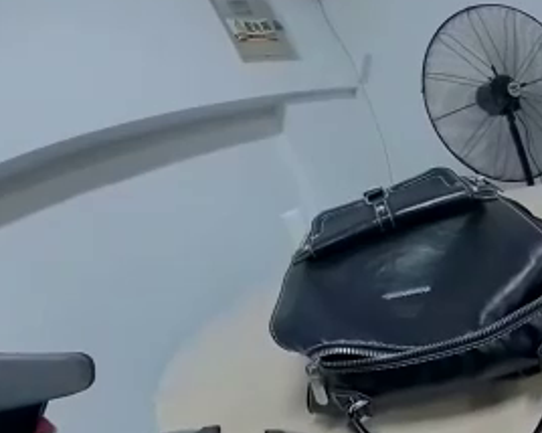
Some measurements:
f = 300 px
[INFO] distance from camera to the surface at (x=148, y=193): 45.2 inches
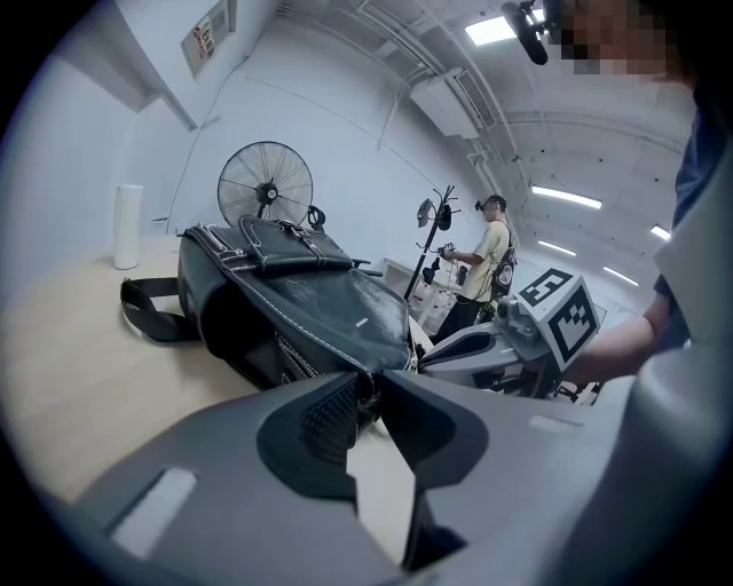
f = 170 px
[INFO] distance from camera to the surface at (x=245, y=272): 5.1 inches
